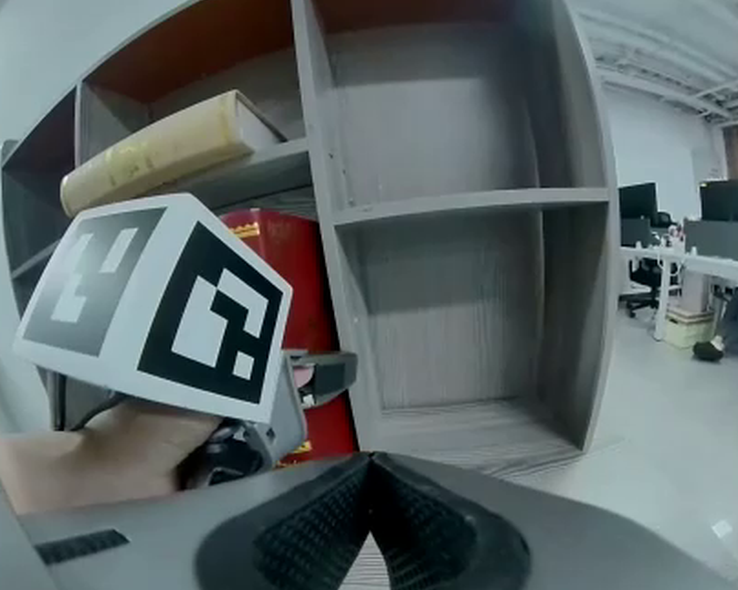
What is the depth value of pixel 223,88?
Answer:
320 millimeters, roughly.
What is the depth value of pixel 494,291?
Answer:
347 millimeters, roughly.
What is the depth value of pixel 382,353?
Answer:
380 millimeters, roughly.
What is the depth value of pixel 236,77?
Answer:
315 millimeters, roughly.
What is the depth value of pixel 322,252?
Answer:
239 millimeters, roughly.
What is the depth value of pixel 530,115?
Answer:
286 millimeters, roughly.
